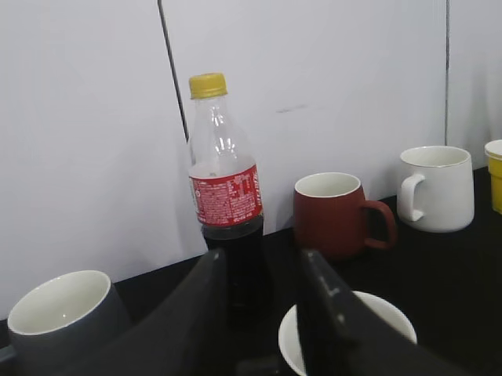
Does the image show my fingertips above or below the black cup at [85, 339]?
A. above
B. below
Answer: A
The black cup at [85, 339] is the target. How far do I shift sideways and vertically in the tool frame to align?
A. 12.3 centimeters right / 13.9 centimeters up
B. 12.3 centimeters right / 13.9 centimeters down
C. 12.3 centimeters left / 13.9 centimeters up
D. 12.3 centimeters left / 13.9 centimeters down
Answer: D
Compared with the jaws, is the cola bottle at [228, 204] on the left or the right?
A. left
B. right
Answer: A
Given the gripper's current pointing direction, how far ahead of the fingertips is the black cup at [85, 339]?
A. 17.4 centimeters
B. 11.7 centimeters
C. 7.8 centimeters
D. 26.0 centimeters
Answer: B
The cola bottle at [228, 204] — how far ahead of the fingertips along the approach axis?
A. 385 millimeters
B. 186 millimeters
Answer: B
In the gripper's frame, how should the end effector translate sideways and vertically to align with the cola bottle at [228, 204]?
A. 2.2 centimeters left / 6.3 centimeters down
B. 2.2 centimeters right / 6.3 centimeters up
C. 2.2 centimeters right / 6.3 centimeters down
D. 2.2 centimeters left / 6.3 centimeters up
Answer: A
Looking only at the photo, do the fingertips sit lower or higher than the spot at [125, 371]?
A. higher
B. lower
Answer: A
